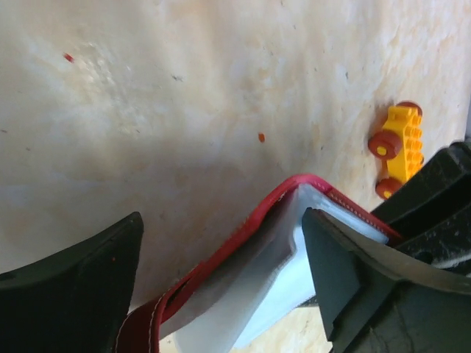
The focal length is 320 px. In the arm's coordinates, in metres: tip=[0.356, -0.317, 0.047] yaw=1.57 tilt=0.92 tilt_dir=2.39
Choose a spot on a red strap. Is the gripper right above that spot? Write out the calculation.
Red strap: pixel (129, 337)
Where the gripper would land: (188, 201)
Error right in the image ≈ -0.053 m
Error up in the image ≈ -0.034 m
Image right, in the arm's axes = (cos(yaw), sin(yaw)) = (cos(1.57), sin(1.57)) = (0.001, 1.000)
Image up, in the arm's axes = (-sin(yaw), cos(yaw)) = (-1.000, 0.001)
Move = error right * image right + error up * image up = -0.053 * (0.001, 1.000) + (-0.034) * (-1.000, 0.001) = (0.034, -0.053) m
Goal = tip + move = (0.356, -0.317) + (0.034, -0.053) = (0.390, -0.370) m
Length of the move = sqrt(0.034^2 + (-0.053)^2) = 0.063 m
Lined up (within 0.02 m)? 0.063 >= 0.02, so no
